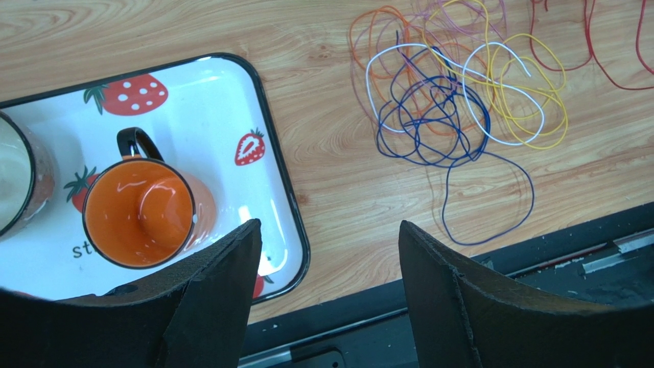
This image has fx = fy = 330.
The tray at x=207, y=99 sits twenty-seven centimetres from the gripper's fingertips.
